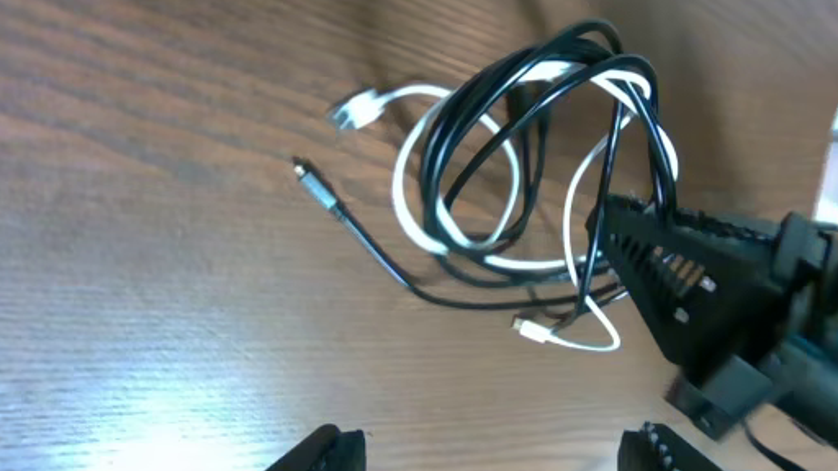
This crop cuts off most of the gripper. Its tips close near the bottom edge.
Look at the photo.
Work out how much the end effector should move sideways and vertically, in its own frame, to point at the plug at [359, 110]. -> You'd move 2.9 in to the left and 0.9 in up.
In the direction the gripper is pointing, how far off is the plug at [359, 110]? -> 8.8 in in the pointing direction.
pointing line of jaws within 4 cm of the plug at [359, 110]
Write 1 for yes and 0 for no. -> 0
